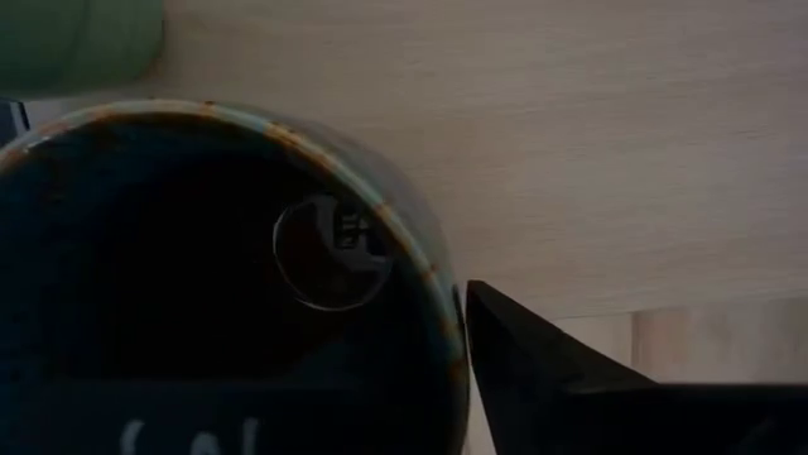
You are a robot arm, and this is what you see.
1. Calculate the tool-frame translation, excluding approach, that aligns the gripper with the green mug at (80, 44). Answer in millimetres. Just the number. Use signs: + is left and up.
114, 67
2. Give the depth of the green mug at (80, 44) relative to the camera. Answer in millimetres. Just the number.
129
